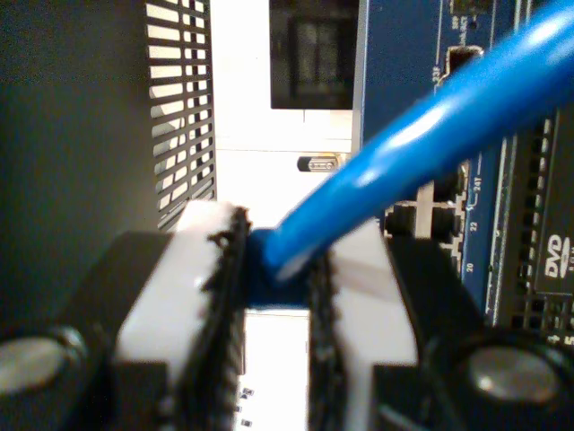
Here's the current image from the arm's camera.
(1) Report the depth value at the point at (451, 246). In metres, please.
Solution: 0.180 m.
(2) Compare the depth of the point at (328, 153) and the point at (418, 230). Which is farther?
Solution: The point at (328, 153).
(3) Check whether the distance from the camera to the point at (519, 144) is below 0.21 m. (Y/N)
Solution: Y.
